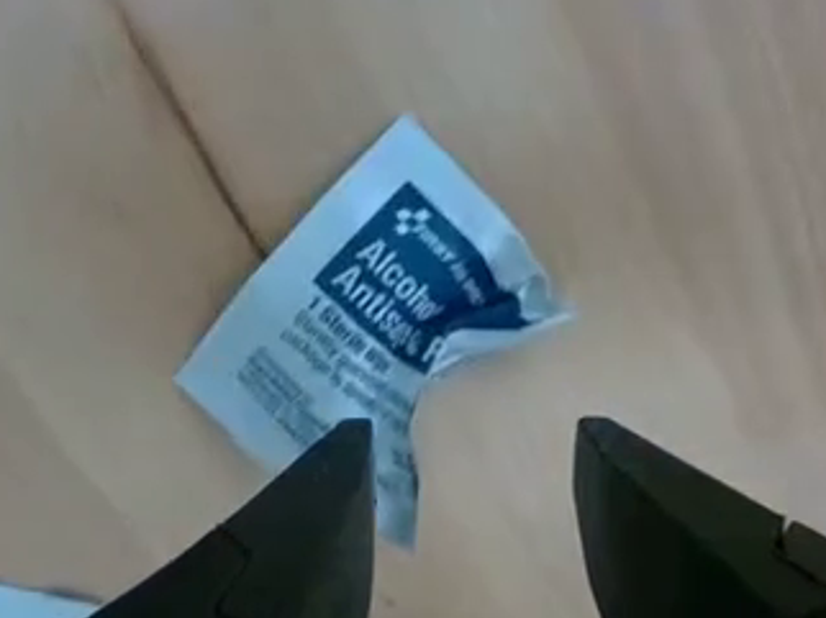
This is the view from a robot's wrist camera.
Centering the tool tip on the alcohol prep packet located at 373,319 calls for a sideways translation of 1.6 centimetres left.
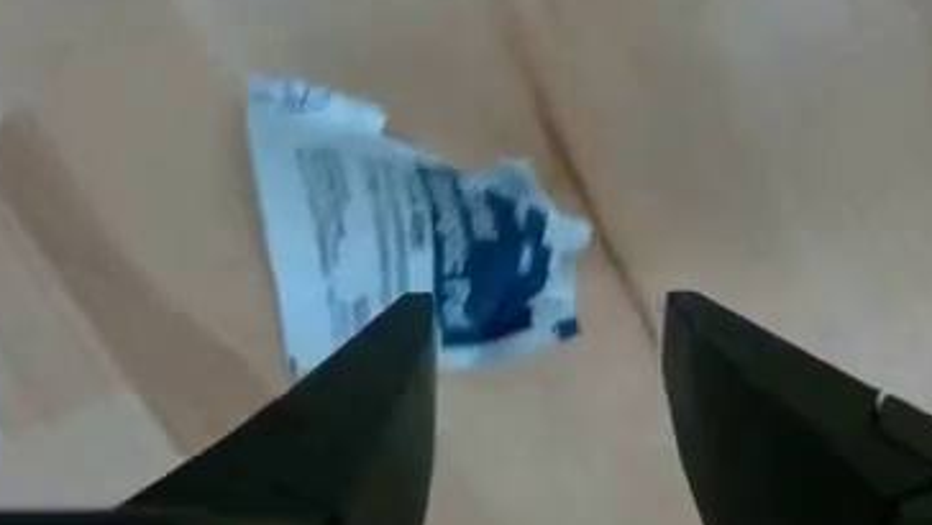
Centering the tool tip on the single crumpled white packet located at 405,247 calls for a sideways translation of 2.3 centimetres left.
